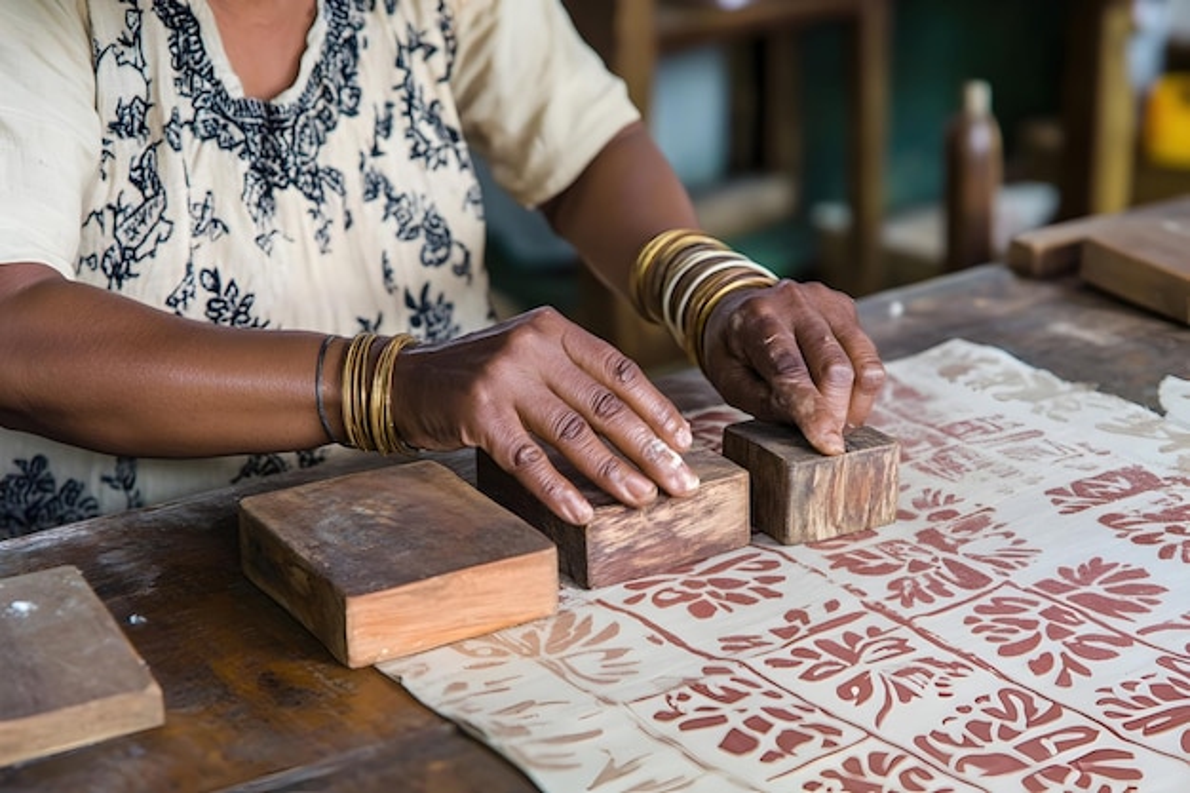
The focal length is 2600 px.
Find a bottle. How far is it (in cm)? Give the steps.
Position in the image: (972, 179)
Opposite edges: (966, 267), (978, 80)
Apparent span = sqrt((978 - 966)^2 + (267 - 80)^2) = 187 px
Physical span ≈ 18.1 cm
Distance from the camera = focal length * physical span / apparent span = 2600 * 18.1 / 187 = 251.7 cm
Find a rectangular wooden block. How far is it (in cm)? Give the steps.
Position in the image: (396, 560)
Opposite edges: (240, 544), (556, 575)
Apparent span = sqrt((556 - 240)^2 + (575 - 544)^2) = 318 px
Physical span ≈ 17.7 cm
Distance from the camera = focal length * physical span / apparent span = 2600 * 17.7 / 318 = 144.7 cm
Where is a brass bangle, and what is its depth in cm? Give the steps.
Position in the image: (384, 398)
Opposite edges: (386, 453), (392, 337)
Apparent span = sqrt((392 - 386)^2 + (453 - 337)^2) = 116 px
Physical span ≈ 7.1 cm
Distance from the camera = focal length * physical span / apparent span = 2600 * 7.1 / 116 = 159.1 cm
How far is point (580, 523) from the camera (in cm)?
150.0
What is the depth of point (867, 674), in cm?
141.1
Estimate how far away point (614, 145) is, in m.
1.98
